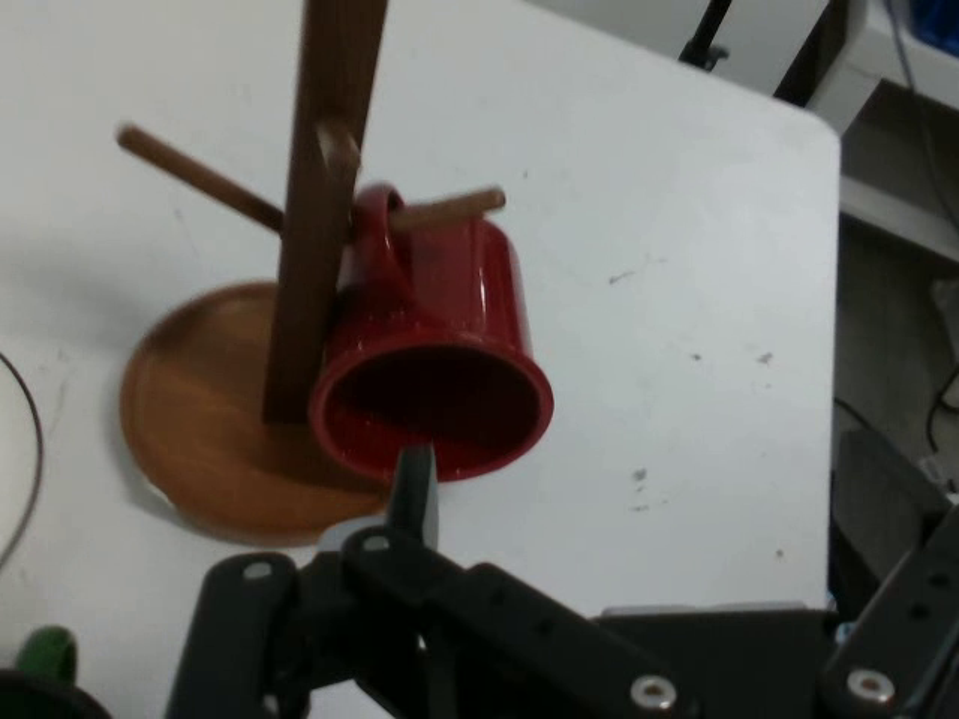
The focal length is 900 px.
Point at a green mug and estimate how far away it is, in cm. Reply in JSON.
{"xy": [50, 655], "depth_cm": 30.8}
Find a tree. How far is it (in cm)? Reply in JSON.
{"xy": [324, 208], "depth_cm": 31.8}
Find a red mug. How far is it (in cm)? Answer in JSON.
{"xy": [450, 360], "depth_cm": 42.9}
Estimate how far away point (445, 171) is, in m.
0.589
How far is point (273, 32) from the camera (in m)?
0.627
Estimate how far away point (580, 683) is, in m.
0.097
